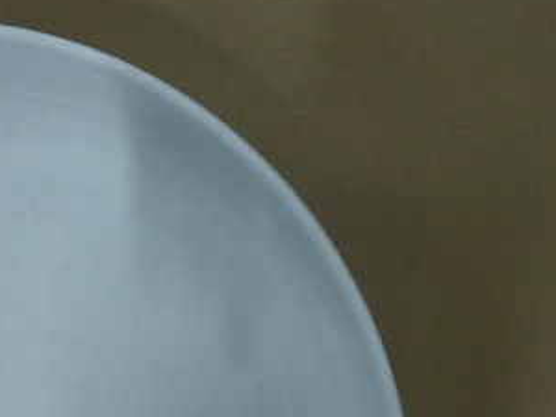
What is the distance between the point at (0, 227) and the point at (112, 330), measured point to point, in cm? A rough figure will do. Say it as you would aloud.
four centimetres

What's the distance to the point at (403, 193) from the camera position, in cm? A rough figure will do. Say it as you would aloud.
twenty-two centimetres

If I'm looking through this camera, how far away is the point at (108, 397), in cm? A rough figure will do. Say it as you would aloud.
twenty-three centimetres

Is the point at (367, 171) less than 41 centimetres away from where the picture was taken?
yes

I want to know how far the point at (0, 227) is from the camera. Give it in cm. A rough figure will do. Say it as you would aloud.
twenty-three centimetres

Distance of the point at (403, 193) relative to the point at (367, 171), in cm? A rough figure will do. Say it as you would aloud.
one centimetre

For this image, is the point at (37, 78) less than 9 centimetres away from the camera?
no

